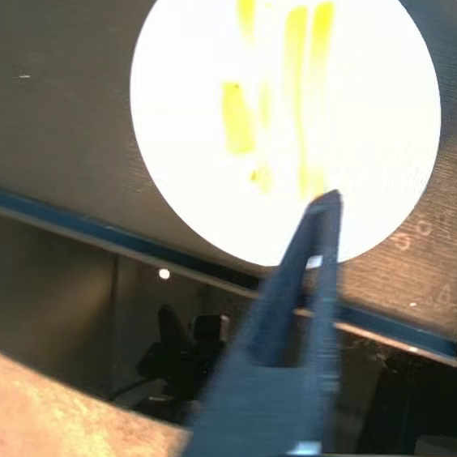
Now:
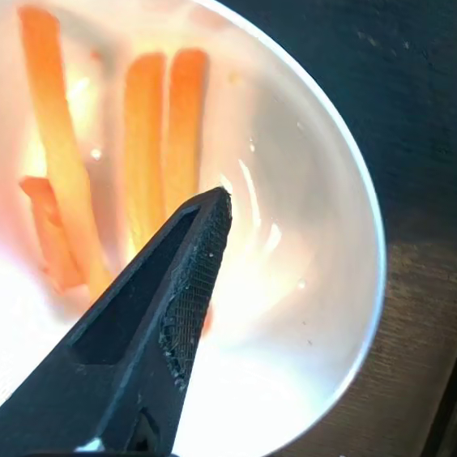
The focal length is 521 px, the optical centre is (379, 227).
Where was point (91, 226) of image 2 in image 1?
[261, 109]
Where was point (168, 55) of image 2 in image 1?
[311, 8]
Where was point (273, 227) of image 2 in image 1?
[372, 121]
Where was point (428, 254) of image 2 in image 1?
out of view
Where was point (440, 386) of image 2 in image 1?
out of view
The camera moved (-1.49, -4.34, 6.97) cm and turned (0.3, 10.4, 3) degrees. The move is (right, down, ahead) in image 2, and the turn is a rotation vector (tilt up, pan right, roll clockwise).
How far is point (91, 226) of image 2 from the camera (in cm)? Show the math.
In image 1: (261, 109)
Lens distortion: small
Corrected for the turn = (261, 109) rotated by (-0.3, -10.4, -3) degrees = (150, 114)
Shift in y = 114 - 226 = -112 px
Pixels from centre = 114 - 227 = -113 px
Depth = (focal length * move down - pixels from centre * move ahead) / shift = (521 * (-4.34) - (-113) * 6.97) / (-112) = (-2261.14 - (-787.61)) / (-112) = -1473.53 / (-112) = 13.2 cm
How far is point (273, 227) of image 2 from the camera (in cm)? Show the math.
In image 1: (372, 121)
Lens distortion: small
Corrected for the turn = (372, 121) rotated by (-0.3, -10.4, -3) degrees = (271, 125)
Shift in y = 125 - 227 = -102 px
Pixels from centre = 125 - 227 = -102 px
Depth = (focal length * move down - pixels from centre * move ahead) / shift = (521 * (-4.34) - (-102) * 6.97) / (-102) = (-2261.14 - (-710.94)) / (-102) = -1550.2 / (-102) = 15.2 cm
